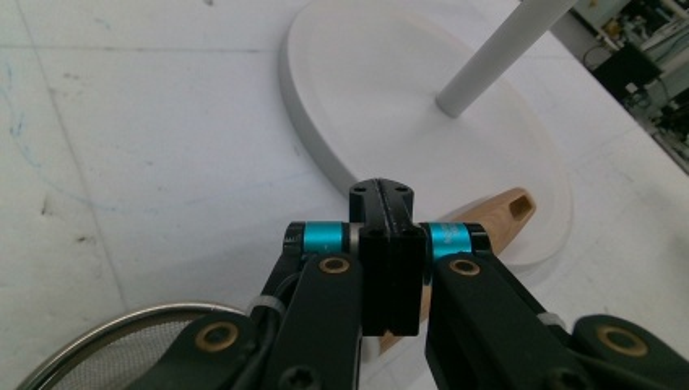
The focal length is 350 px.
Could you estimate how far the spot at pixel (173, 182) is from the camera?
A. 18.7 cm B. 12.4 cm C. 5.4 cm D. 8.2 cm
B. 12.4 cm
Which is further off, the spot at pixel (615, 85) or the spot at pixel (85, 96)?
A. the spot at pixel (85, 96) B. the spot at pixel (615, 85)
B. the spot at pixel (615, 85)
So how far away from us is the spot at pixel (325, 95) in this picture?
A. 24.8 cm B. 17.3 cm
B. 17.3 cm
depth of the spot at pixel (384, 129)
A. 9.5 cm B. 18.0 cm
B. 18.0 cm
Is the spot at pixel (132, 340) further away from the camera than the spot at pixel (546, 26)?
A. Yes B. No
B. No
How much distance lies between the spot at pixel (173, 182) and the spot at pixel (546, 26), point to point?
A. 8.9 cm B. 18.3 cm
B. 18.3 cm
